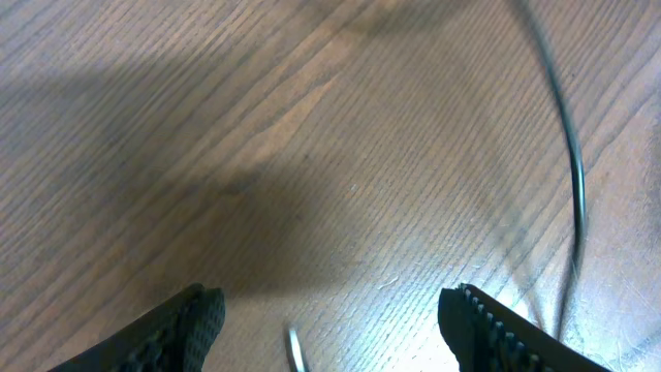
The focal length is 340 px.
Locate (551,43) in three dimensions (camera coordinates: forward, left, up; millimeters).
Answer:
(231, -152, 99)

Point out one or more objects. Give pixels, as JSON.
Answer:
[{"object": "cable strand", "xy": [575, 177]}]

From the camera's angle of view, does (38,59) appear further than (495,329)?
Yes

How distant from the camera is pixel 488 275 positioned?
20.1cm

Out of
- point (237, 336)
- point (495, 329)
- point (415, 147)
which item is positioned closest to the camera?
point (495, 329)

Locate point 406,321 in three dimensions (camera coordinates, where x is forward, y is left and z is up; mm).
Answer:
(197, -43, -80)

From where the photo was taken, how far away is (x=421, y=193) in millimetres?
212

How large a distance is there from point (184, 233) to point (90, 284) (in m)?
0.064

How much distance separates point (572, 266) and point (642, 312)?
1.81 inches

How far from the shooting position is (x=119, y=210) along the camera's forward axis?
0.212 meters

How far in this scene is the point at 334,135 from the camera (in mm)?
220

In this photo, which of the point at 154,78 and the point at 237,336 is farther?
the point at 154,78

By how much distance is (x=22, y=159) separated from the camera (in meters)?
0.219

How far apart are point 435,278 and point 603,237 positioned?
109 millimetres

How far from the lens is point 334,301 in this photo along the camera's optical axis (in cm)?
20.0

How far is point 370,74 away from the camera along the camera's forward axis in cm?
22.8

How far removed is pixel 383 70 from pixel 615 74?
158 mm

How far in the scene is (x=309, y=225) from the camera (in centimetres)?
20.9
